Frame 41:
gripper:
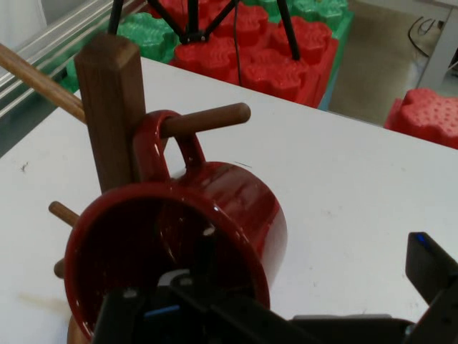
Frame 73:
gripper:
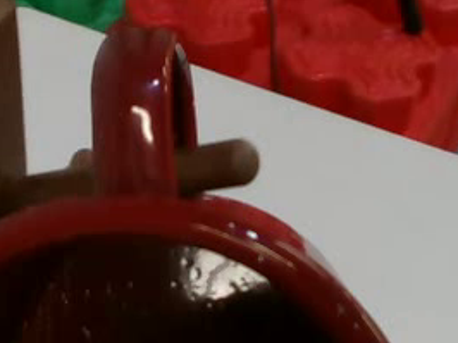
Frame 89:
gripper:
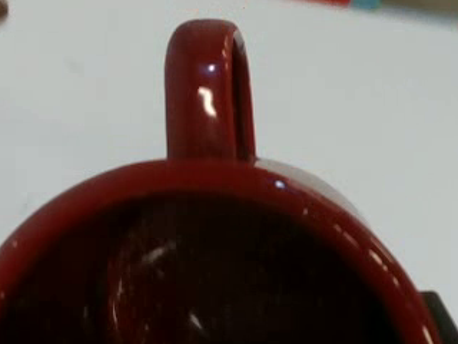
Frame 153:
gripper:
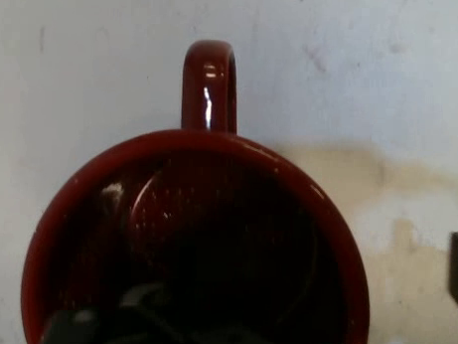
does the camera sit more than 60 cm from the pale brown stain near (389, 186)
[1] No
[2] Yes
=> 1
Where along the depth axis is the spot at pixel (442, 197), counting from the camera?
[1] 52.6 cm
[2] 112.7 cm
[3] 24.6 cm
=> 3
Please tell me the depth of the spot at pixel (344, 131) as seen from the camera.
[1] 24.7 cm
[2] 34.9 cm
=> 1
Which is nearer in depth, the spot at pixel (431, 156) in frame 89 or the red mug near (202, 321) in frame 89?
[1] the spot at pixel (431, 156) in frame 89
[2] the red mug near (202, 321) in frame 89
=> 2
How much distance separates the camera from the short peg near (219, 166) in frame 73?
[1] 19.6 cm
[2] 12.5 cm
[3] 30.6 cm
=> 1
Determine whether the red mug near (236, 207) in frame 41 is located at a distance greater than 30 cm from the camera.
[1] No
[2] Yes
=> 1
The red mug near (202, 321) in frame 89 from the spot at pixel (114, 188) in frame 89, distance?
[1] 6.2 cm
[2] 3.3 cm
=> 1
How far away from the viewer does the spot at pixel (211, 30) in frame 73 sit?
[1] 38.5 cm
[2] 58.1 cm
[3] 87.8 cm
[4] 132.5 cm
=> 3
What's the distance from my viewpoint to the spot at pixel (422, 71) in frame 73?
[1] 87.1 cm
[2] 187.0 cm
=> 1
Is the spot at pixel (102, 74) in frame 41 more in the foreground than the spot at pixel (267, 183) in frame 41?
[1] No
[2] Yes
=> 2
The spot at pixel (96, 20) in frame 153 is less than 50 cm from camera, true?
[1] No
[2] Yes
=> 2
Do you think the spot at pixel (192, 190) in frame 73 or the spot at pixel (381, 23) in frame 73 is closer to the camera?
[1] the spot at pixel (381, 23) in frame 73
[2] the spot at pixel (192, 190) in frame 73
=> 2
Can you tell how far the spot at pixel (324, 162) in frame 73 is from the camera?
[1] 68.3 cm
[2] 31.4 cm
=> 1
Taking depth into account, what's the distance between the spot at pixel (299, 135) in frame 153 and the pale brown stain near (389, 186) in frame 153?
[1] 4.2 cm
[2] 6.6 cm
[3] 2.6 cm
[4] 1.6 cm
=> 1
